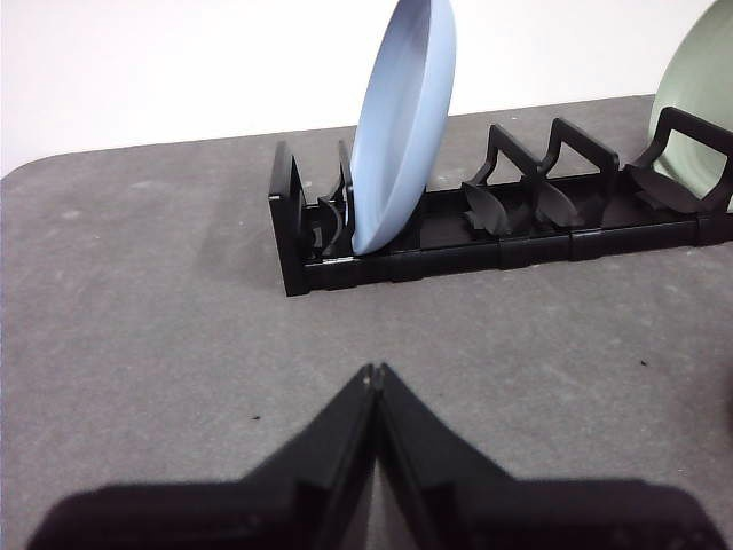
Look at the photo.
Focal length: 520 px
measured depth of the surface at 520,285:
0.370 m
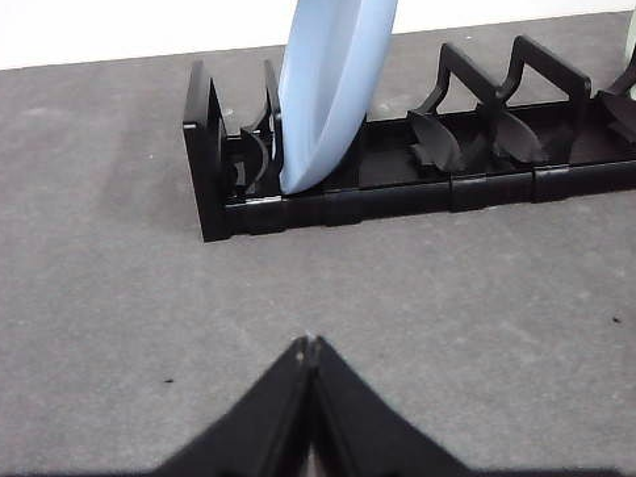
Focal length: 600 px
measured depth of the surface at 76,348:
0.300 m
